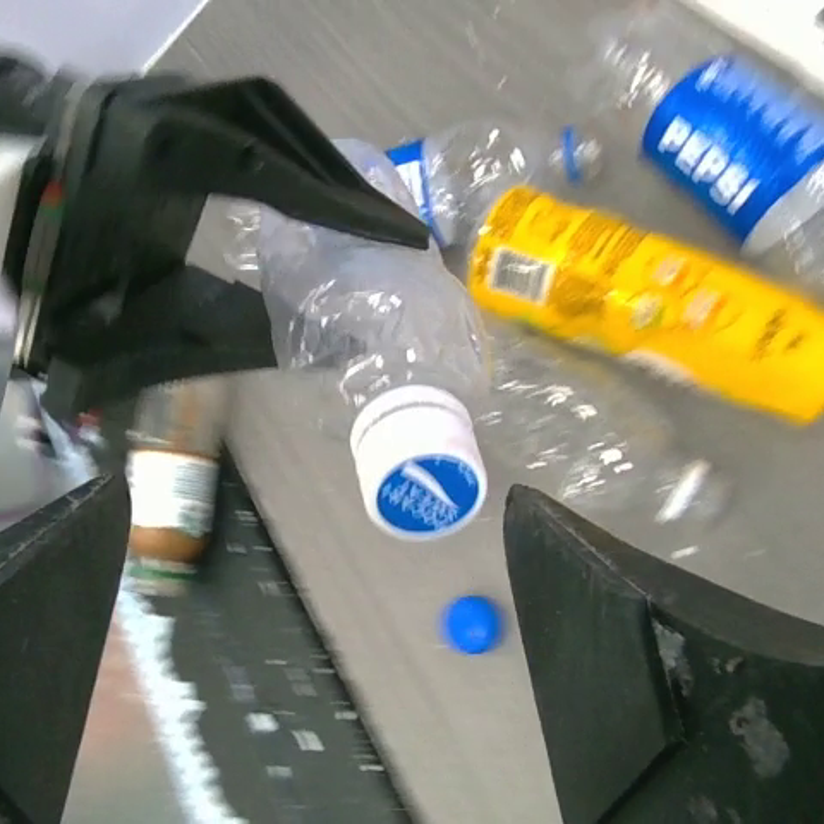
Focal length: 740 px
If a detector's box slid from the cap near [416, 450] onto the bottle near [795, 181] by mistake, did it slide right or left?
Right.
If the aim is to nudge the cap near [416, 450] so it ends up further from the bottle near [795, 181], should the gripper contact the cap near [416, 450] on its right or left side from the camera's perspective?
Right.
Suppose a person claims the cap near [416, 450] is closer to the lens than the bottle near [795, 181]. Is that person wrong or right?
Right.
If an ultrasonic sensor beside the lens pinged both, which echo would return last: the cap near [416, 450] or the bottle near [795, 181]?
The bottle.
